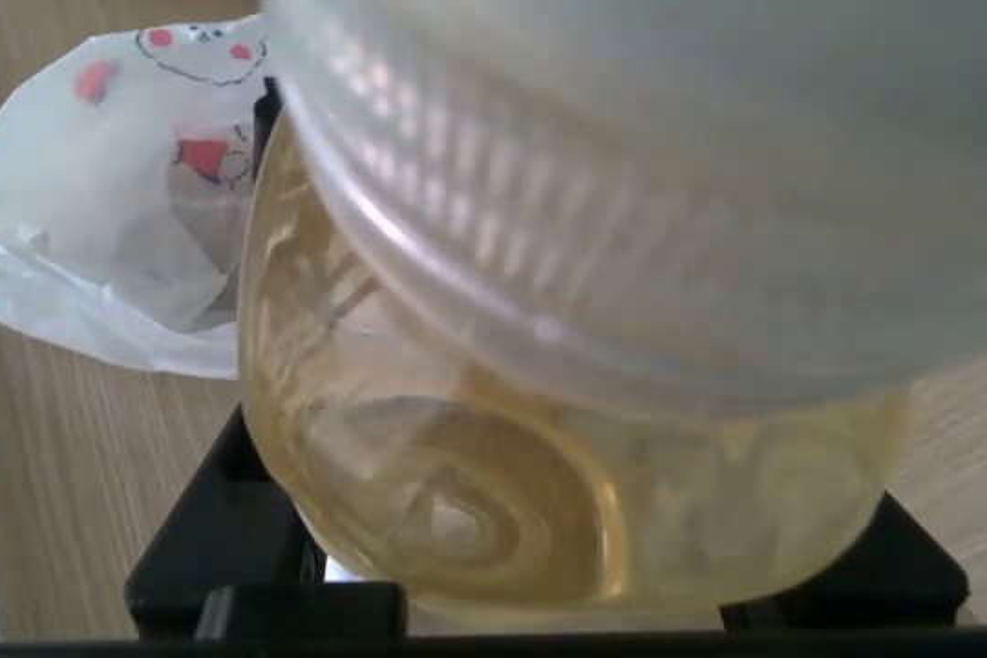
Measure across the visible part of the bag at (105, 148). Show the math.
Actual size ≈ 17.5 cm
Edges: (84, 354), (118, 34)
Apparent size = sqrt((118 - 84)^2 + (354 - 34)^2) = 322 px
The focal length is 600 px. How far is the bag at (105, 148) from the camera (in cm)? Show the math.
Distance from the camera = focal length * actual size / apparent size = 600 * 17.5 / 322 = 32.6 cm
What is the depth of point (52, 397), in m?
0.31
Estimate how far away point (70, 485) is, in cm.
28.9
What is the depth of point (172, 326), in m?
0.29
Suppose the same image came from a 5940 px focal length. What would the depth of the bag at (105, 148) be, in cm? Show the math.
Distance from the camera = focal length * actual size / apparent size = 5940 * 17.5 / 322 = 322.8 cm
